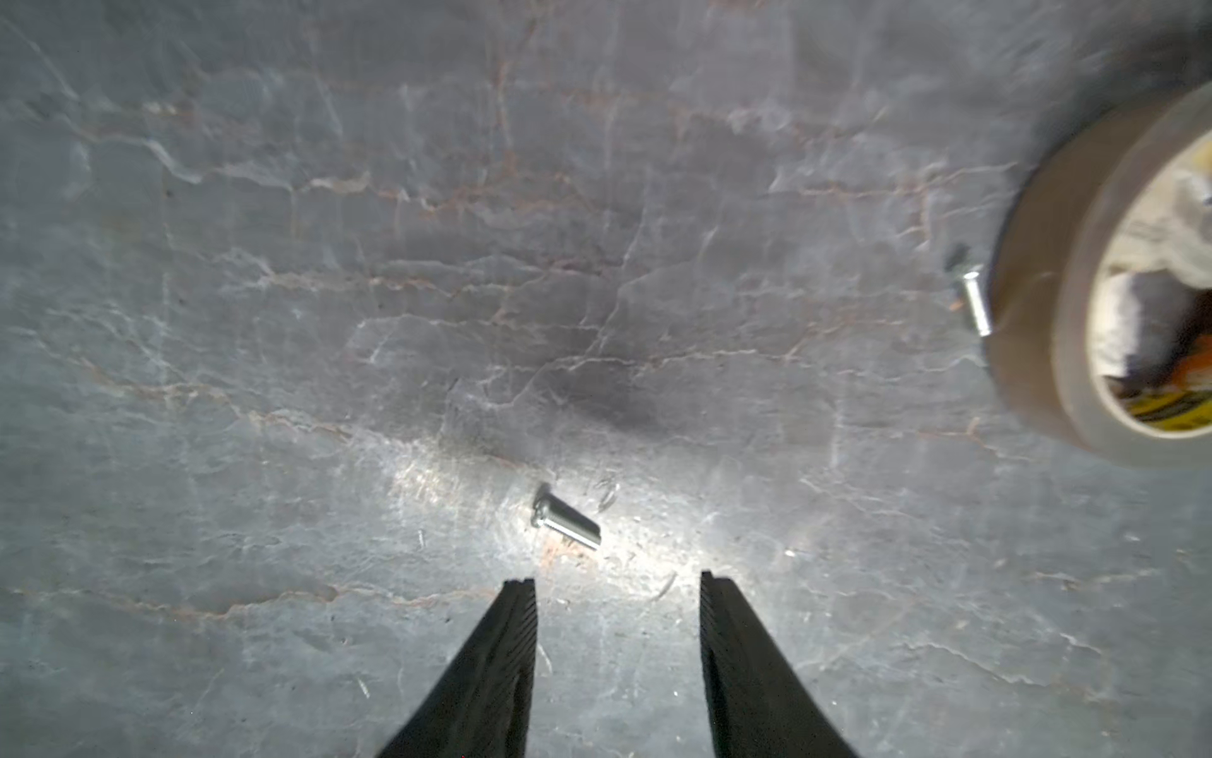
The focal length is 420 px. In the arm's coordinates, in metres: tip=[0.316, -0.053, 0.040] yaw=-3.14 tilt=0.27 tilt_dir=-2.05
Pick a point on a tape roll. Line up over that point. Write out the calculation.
Tape roll: at (1083, 191)
Going straight down, the gripper lands at: (596, 518)
Error right in the image: about 0.124 m
Error up in the image: about 0.088 m
Image right, in the arm's axes = (cos(yaw), sin(yaw)) = (cos(-3.14), sin(-3.14)) = (-1.000, -0.002)
Image up, in the arm's axes = (-sin(yaw), cos(yaw)) = (0.002, -1.000)
Move = error right * image right + error up * image up = 0.124 * (-1.000, -0.002) + 0.088 * (0.002, -1.000) = (-0.124, -0.088) m
Goal = tip + move = (0.316, -0.053) + (-0.124, -0.088) = (0.192, -0.141) m
Distance to move = sqrt((-0.124)^2 + (-0.088)^2) = 0.152 m
Lined up already (within 0.02 m)? 0.152 >= 0.02, so no
